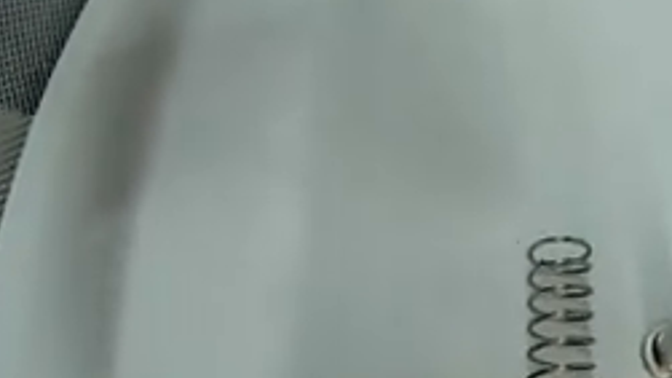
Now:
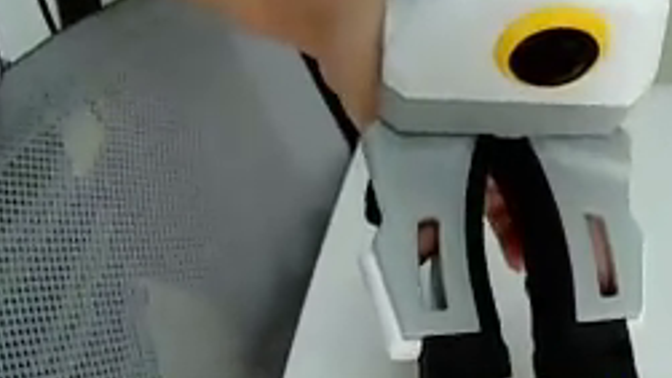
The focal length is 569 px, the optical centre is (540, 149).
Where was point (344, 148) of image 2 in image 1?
out of view
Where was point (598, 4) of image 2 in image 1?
out of view
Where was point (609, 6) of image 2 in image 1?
out of view
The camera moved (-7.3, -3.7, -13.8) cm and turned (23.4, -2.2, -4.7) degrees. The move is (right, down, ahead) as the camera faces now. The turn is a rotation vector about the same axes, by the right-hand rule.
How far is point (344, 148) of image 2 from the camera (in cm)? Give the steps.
In image 1: out of view, so can't triangulate
Depth by eye ≈ 41.1 cm
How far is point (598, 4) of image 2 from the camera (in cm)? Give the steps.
In image 1: out of view, so can't triangulate
Depth by eye ≈ 12.6 cm
